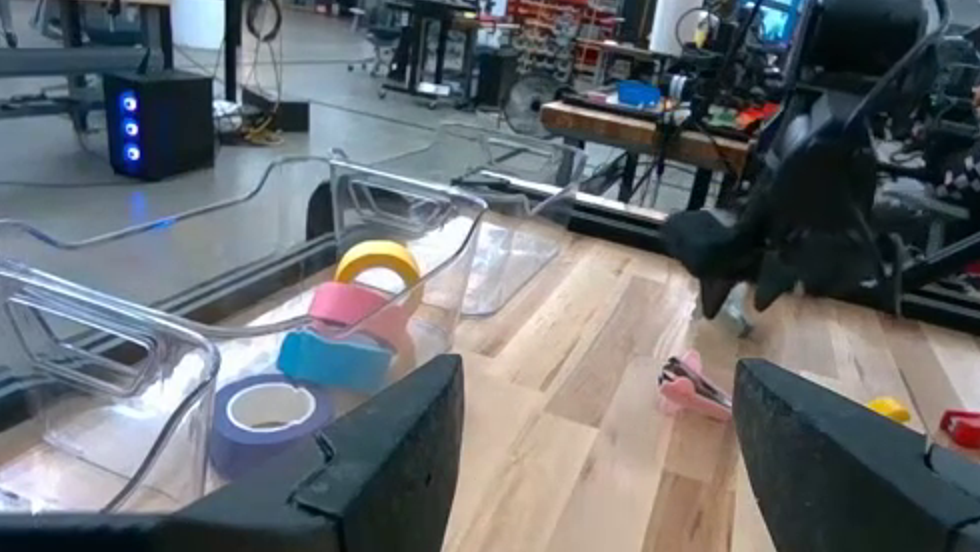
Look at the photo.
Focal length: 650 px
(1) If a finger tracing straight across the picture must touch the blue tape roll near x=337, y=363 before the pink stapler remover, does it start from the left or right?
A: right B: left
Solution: B: left
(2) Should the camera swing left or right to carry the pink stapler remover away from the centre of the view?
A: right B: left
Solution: B: left
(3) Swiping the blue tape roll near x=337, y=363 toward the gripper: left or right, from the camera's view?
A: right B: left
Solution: A: right
